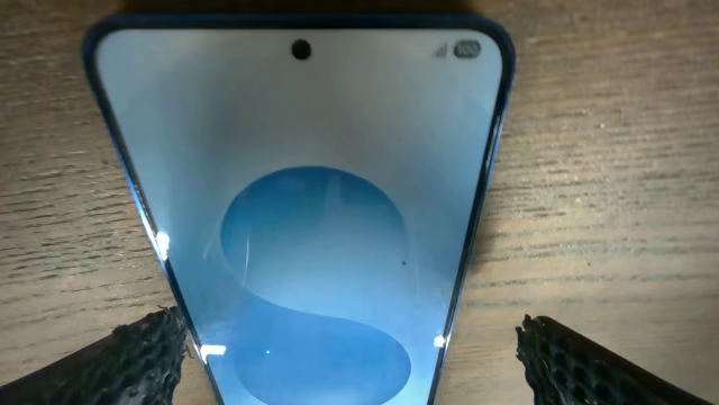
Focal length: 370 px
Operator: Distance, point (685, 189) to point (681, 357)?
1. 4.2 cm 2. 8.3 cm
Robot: 2.
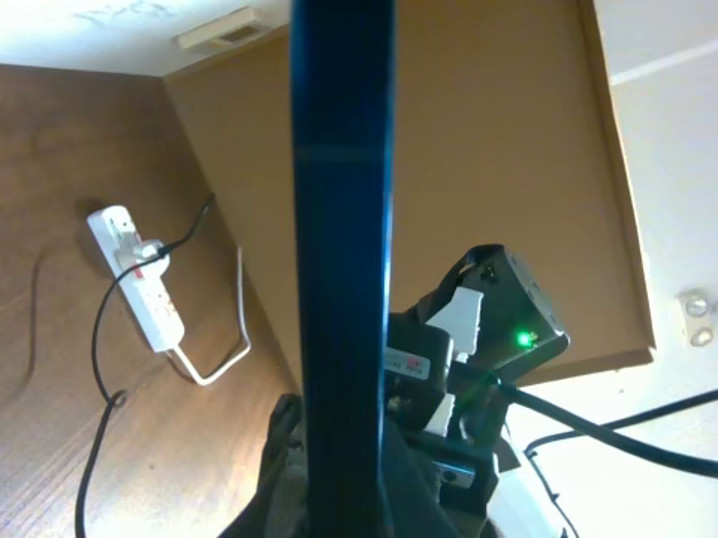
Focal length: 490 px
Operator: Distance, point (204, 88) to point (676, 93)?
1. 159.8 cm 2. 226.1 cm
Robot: 2.
